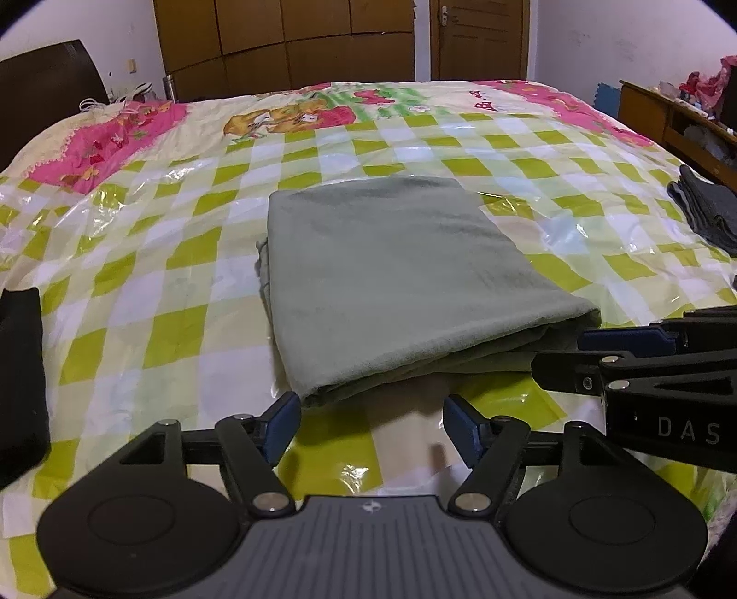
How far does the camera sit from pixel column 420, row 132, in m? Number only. 0.520
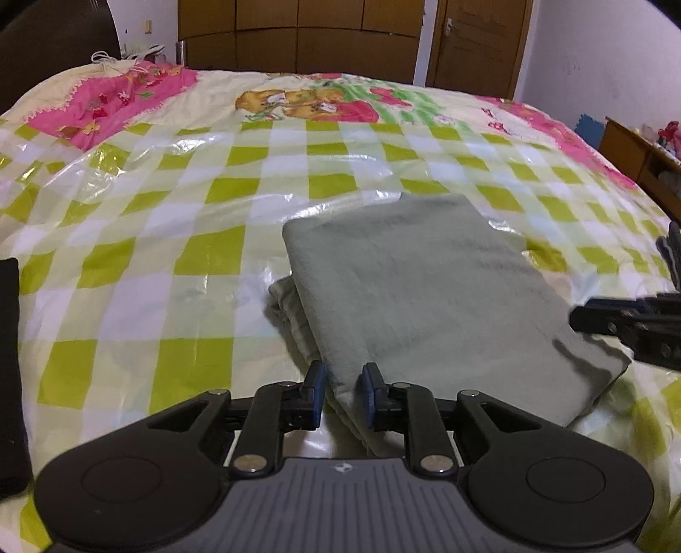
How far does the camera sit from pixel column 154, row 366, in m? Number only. 0.180
